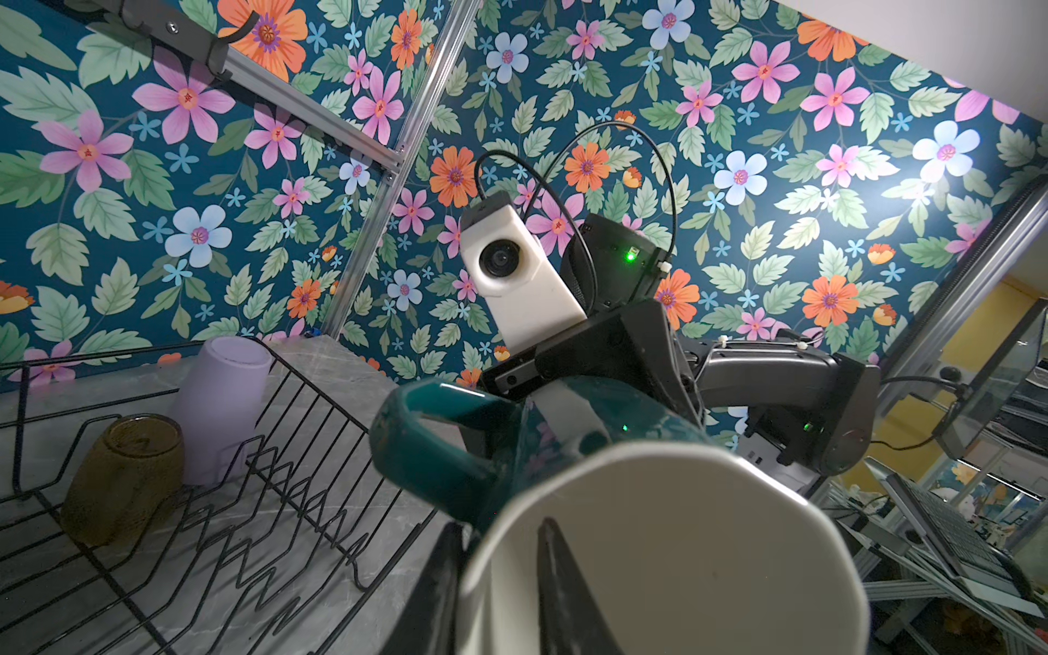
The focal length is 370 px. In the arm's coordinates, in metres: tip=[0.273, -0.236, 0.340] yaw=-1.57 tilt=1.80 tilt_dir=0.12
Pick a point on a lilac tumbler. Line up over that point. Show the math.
Lilac tumbler: at (224, 397)
Going straight down, the gripper lands at: (500, 542)
Gap right in the picture ≈ -0.215 m
Gap up in the picture ≈ 0.266 m
Picture right, in the arm's axes = (cos(yaw), sin(yaw)) = (cos(-1.57), sin(-1.57)) = (0.001, -1.000)
Picture up, in the arm's axes = (-sin(yaw), cos(yaw)) = (1.000, 0.001)
Move = gap right · picture right + gap up · picture up = -0.215 · (0.001, -1.000) + 0.266 · (1.000, 0.001) = (0.266, 0.215) m
Target = tip + move = (0.273, -0.236) + (0.266, 0.215) = (0.539, -0.021) m
Distance to move = √(0.266² + 0.215²) = 0.342 m
Lined up already (within 0.02 m)? 0.342 ≥ 0.02, so no
